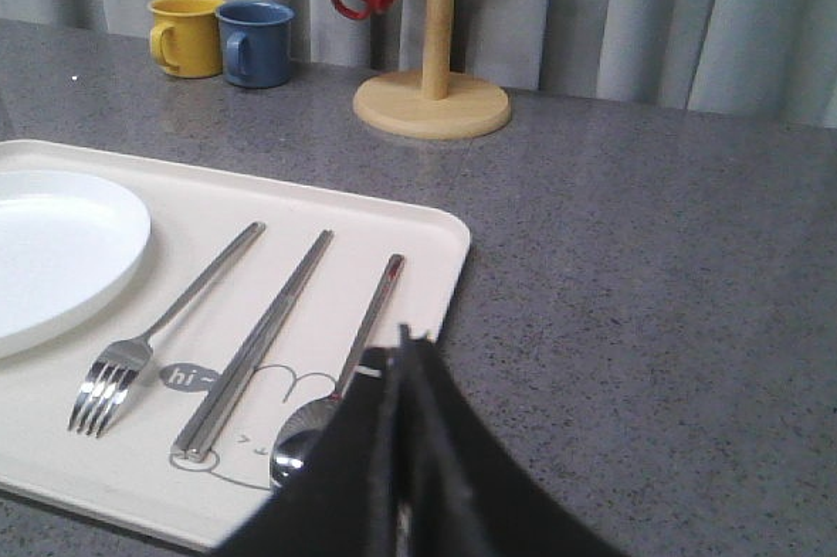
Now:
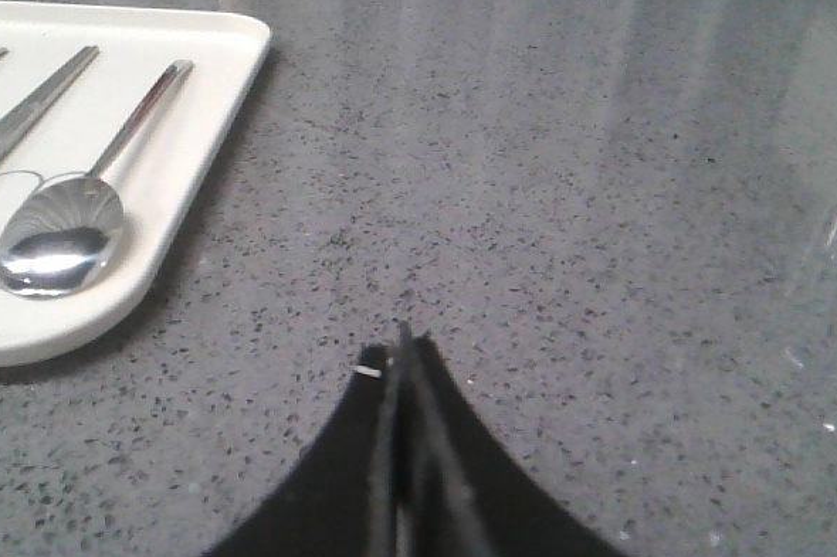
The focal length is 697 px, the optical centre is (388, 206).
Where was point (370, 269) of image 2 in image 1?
hidden
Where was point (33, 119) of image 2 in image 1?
[287, 309]
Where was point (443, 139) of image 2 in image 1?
[613, 378]
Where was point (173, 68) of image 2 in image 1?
[393, 265]
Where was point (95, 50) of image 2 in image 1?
[331, 234]
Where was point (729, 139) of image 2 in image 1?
out of view
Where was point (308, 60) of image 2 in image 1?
[499, 261]
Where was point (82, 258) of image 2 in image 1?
hidden
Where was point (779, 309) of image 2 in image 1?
out of view
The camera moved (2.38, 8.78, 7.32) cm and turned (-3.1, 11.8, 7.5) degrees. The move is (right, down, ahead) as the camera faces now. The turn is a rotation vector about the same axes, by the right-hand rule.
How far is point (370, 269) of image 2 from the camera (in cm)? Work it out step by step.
Match in image 1: hidden, so can't triangulate
Depth ≈ 23.1 cm
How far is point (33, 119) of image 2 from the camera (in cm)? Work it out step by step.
Match in image 1: (287, 309)
Lens distortion: small
Corrected for the turn = (287, 309) rotated by (3.1, -11.8, -7.5) degrees = (148, 297)
Parallax in y = 297 - 119 = 178 px
Pixels from centre = 297 - 206 = 91 px
Depth = (focal length * move down - pixels from centre * move ahead) / parallax = (697 * 8.78 - 91 * 7.32) / 178 = (6119.66 - 666.12) / 178 = 5453.54 / 178 = 30.6 cm
